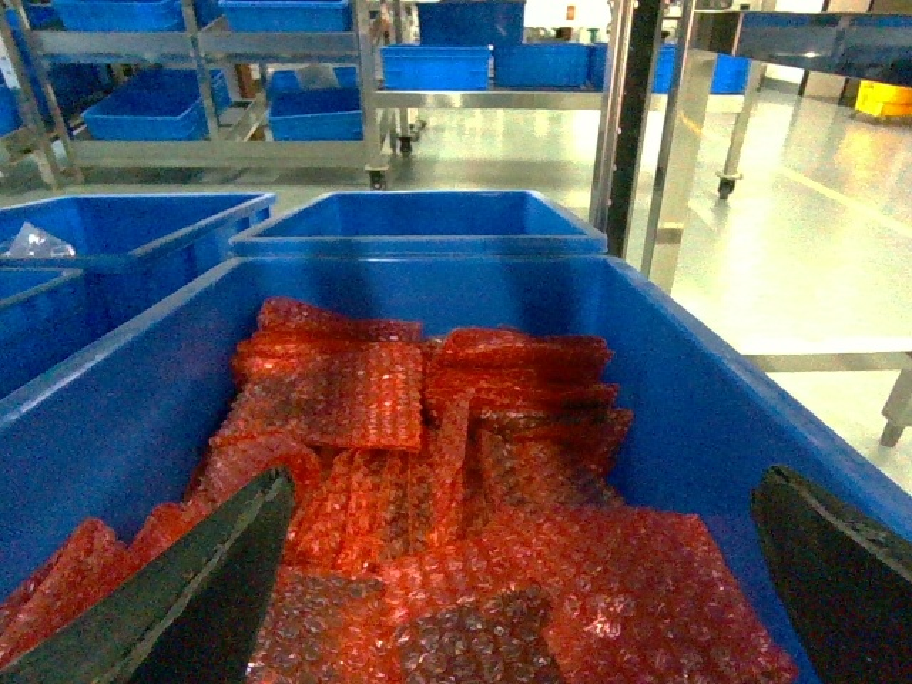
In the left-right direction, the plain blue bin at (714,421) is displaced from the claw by 11.6 cm right.
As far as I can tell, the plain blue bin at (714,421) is 29.2 cm from the camera.
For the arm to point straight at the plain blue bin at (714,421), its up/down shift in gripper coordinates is 10.6 cm down.
